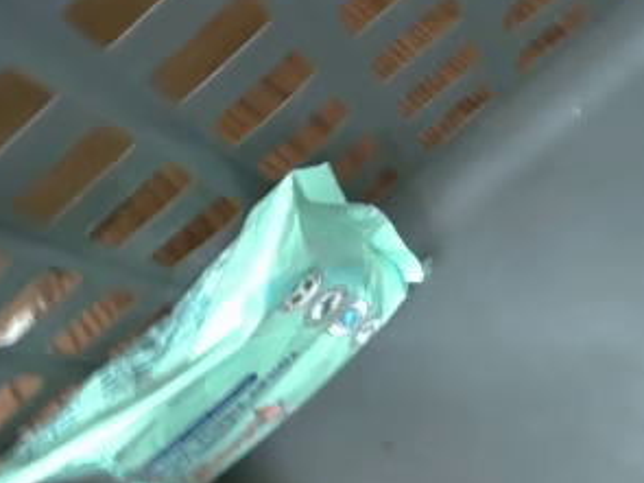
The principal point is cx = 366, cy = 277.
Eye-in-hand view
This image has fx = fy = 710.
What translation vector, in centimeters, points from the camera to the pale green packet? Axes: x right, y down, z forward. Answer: -3.9, 2.7, 19.4
